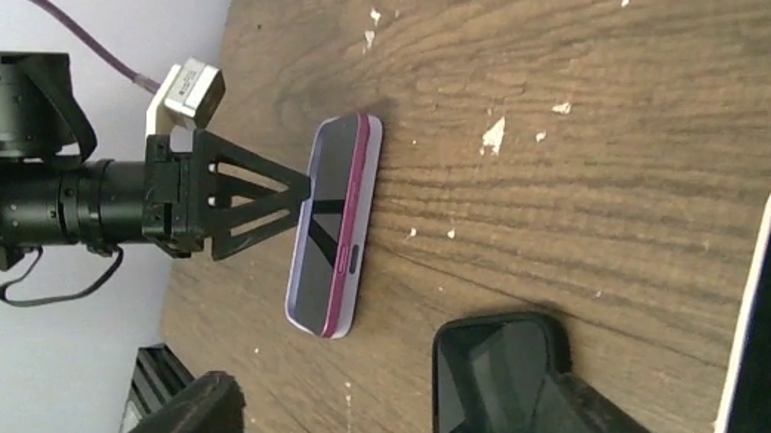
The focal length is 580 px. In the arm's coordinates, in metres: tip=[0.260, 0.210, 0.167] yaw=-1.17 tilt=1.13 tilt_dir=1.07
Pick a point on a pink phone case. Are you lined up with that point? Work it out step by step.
Pink phone case: at (352, 232)
Spot straight below the gripper: (757, 410)
Gap right in the image ≈ -0.215 m
Gap up in the image ≈ 0.106 m
Image right, in the arm's axes = (cos(yaw), sin(yaw)) = (cos(-1.17), sin(-1.17)) = (0.390, -0.921)
Image up, in the arm's axes = (-sin(yaw), cos(yaw)) = (0.921, 0.390)
Move = gap right × image right + gap up × image up = -0.215 × (0.390, -0.921) + 0.106 × (0.921, 0.390) = (0.014, 0.239) m
Target = tip + move = (0.260, 0.210) + (0.014, 0.239) = (0.274, 0.449) m
Distance to move = √(0.014² + 0.239²) = 0.239 m
Lined up (within 0.02 m)? 0.239 ≥ 0.02, so no
